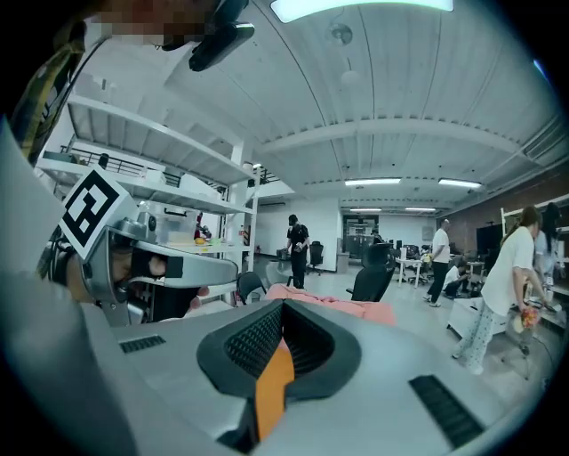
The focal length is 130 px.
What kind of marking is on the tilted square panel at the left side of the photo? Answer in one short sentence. It has a blocky black and white pattern, like a fiducial marker.
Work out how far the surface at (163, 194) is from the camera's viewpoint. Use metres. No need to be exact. approx. 0.8 metres
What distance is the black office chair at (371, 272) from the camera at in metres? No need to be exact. approx. 0.7 metres
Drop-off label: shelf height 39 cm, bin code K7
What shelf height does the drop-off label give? 39 cm
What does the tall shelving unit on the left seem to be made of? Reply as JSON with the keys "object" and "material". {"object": "shelving unit", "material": "painted metal"}
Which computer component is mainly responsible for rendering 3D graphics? The graphics card (GPU)
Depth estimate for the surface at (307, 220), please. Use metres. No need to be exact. approx. 5.1 metres
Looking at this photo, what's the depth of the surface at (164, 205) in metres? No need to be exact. approx. 0.7 metres
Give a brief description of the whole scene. This is a wide fisheye view of a bright indoor workspace with a white ceiling and long overhead lights. A grey gripper device fills the foreground, with shelves on the left. Several people are standing or working around the room among chairs and tables.
